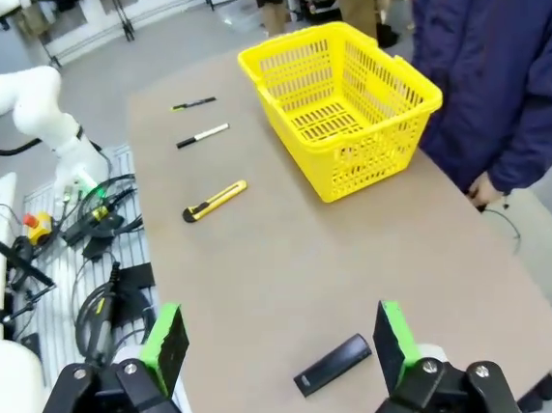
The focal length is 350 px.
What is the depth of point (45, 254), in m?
0.877
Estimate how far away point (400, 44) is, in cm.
262.5
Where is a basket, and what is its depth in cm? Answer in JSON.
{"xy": [348, 107], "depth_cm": 79.8}
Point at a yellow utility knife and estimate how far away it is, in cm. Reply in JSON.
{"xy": [193, 213], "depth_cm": 68.0}
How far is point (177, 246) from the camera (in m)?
0.652
